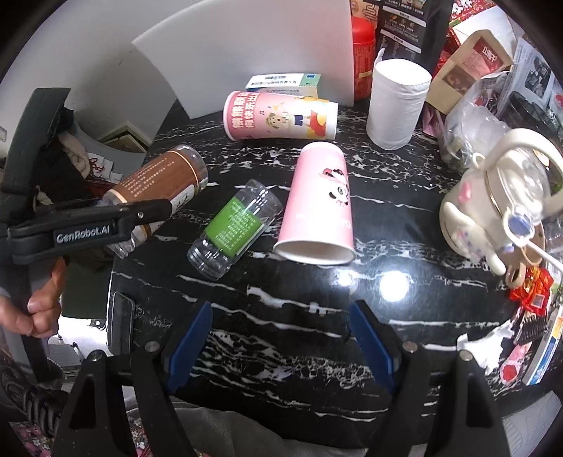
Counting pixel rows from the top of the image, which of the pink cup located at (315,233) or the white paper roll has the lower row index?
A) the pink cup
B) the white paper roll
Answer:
B
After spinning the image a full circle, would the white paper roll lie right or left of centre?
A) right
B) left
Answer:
A
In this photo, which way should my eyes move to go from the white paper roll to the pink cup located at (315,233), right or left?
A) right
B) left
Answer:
B
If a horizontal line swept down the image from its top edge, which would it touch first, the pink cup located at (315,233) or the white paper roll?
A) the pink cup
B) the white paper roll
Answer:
B
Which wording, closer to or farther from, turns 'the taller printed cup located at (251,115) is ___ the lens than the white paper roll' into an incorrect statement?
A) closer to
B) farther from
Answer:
A
